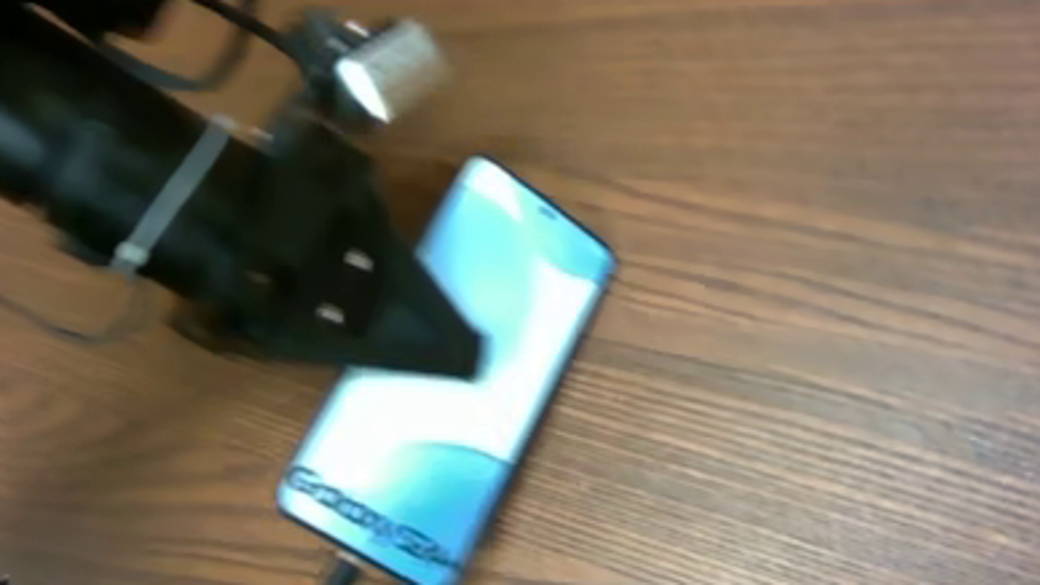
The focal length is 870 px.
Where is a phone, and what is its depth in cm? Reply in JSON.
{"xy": [403, 465], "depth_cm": 32.7}
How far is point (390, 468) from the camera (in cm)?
32.5
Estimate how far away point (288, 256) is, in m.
0.28
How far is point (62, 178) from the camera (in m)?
0.25
